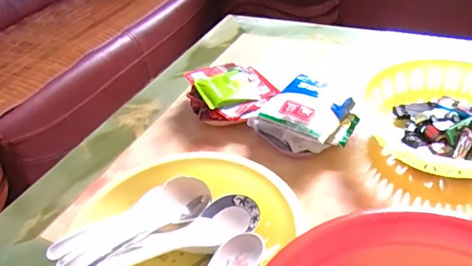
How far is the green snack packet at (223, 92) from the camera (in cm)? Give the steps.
Edges: (199, 94), (254, 82)
Physical span ≈ 9.3 cm
Apparent span = √((254 - 199)² + (94 - 82)²) = 56 px
Focal length ≈ 430 px
Distance from the camera = focal length · physical span / apparent span = 430 · 9.3 / 56 = 71.4 cm
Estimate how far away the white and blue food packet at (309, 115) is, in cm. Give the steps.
Edges: (278, 93), (344, 146)
Physical span ≈ 12.4 cm
Apparent span = √((344 - 278)² + (146 - 93)²) = 85 px
Distance from the camera = focal length · physical span / apparent span = 430 · 12.4 / 85 = 62.7 cm
